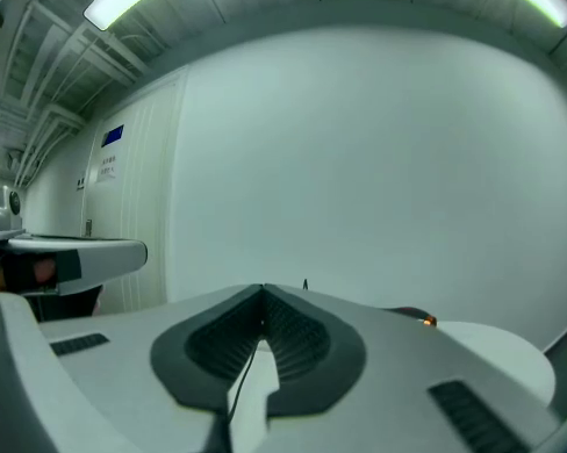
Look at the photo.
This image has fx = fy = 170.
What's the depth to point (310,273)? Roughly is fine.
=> 23 inches, roughly.
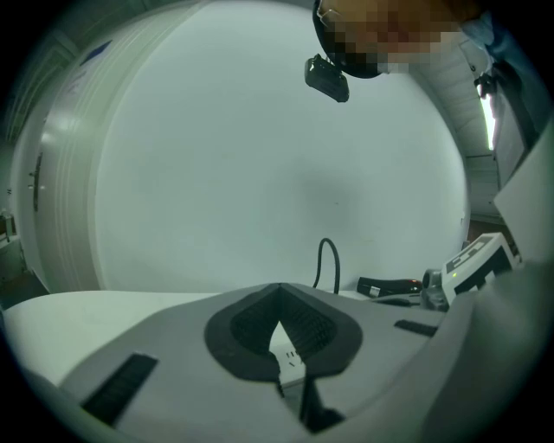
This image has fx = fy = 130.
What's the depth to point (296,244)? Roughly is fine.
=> 12 inches, roughly.
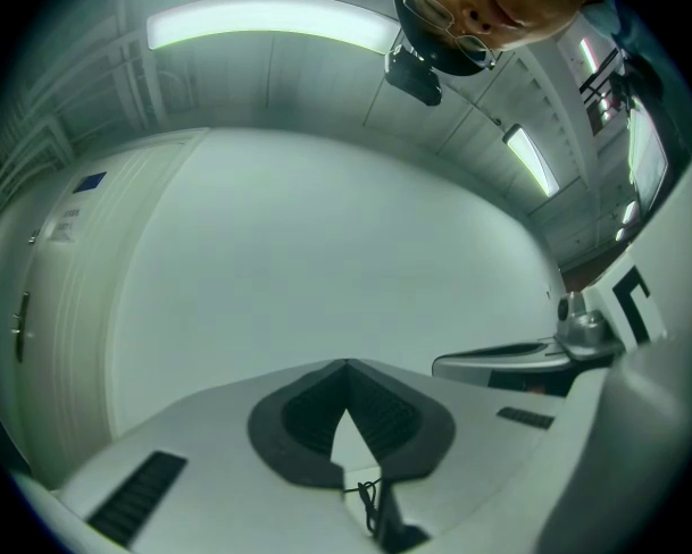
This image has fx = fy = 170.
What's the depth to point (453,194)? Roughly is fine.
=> 41 inches, roughly.
